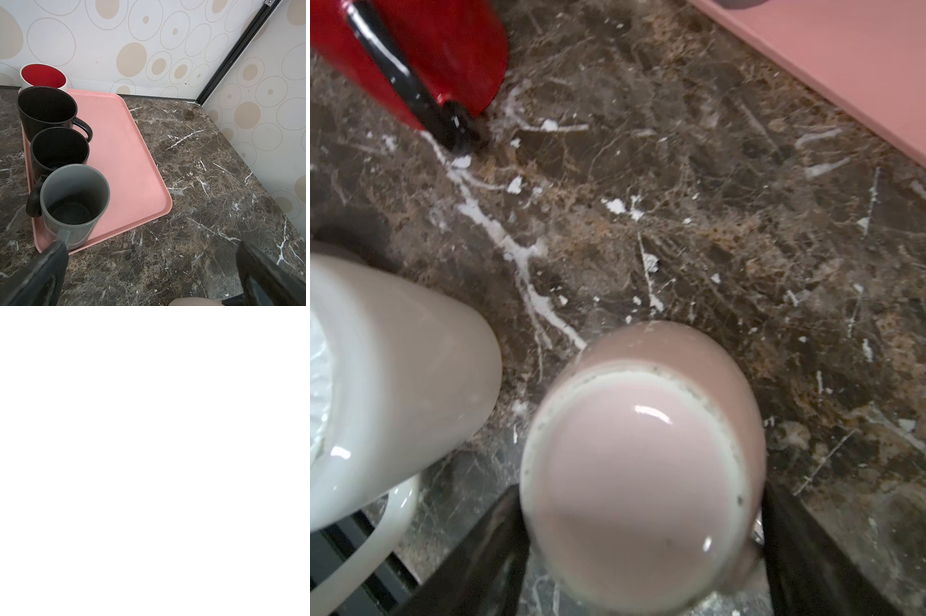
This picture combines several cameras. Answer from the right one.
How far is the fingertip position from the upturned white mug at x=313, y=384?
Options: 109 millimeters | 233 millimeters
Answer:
109 millimeters
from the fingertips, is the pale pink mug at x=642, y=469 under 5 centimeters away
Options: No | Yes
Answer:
Yes
